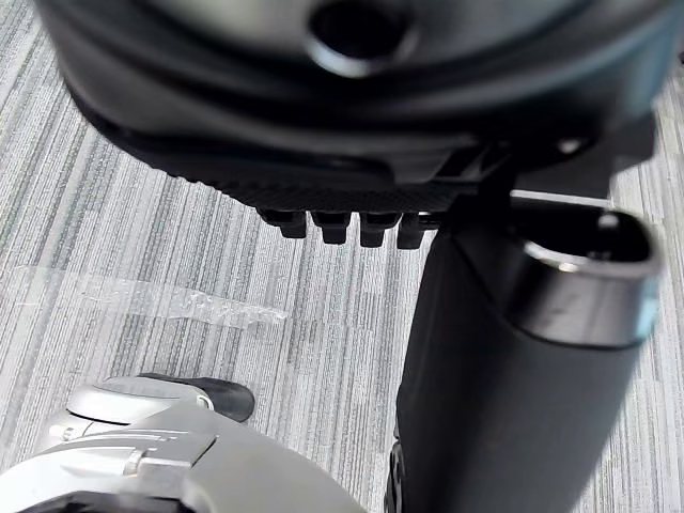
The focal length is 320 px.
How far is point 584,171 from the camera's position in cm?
4.5

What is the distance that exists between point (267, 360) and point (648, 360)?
3.389 ft

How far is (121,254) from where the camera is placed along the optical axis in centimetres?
54.6

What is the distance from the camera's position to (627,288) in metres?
0.038

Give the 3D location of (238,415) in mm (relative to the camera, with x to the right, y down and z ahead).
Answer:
(-195, 236, 529)

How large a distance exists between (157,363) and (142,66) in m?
0.604

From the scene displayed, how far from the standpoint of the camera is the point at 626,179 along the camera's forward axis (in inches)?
41.00

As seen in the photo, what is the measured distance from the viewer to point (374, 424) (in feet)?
2.046

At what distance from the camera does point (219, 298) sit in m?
0.580

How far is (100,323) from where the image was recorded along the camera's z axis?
1.697 feet

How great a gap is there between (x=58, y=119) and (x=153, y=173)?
0.616 feet

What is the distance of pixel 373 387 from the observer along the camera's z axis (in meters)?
0.638

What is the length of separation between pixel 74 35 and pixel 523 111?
2.29 inches

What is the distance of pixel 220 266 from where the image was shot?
1.943ft

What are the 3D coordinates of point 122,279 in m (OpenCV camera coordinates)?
(-0.395, 0.011, 0.538)

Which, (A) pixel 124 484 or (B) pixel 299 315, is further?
(B) pixel 299 315

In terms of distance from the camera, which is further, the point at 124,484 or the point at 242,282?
the point at 242,282

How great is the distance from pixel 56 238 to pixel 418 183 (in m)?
0.692

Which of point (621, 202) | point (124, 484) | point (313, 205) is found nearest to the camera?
point (313, 205)

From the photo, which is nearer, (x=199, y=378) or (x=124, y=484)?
(x=124, y=484)

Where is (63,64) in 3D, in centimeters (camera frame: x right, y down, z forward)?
(-4.0, -2.9, 4.3)

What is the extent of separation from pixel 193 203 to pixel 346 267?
12.55 inches

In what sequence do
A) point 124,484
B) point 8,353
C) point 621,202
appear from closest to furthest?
point 124,484, point 8,353, point 621,202
